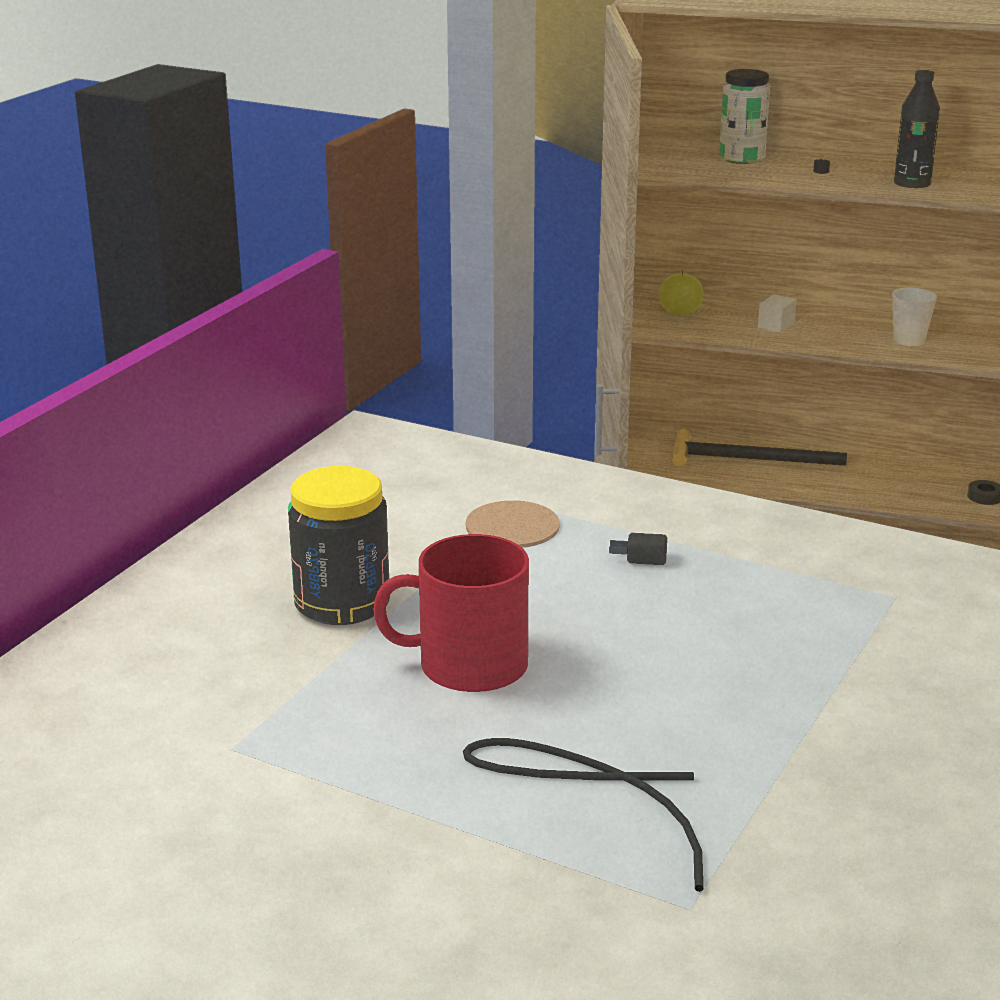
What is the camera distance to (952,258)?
297.8 cm

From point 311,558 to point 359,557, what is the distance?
40 mm

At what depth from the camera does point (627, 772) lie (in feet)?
4.03

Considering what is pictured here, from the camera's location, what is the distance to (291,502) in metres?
1.40

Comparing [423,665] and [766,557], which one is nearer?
[423,665]

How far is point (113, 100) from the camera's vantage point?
12.769 feet

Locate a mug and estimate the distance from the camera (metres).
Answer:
(467,618), 1.302 metres

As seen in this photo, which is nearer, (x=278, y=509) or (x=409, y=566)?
(x=409, y=566)

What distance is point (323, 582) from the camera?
4.590ft

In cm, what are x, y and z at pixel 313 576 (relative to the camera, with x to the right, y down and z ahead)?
(-15.6, 6.4, 140.0)

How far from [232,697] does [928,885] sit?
1.796 feet

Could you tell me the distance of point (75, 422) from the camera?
1.43m

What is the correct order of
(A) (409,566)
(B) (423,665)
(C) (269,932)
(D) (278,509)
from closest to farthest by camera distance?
(C) (269,932) < (B) (423,665) < (A) (409,566) < (D) (278,509)

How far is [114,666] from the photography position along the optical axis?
4.486ft

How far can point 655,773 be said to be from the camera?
1227 millimetres

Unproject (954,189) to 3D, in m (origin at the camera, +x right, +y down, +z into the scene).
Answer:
(0.751, -0.513, 2.776)

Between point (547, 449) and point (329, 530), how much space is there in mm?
2542

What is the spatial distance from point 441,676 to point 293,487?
0.675 ft
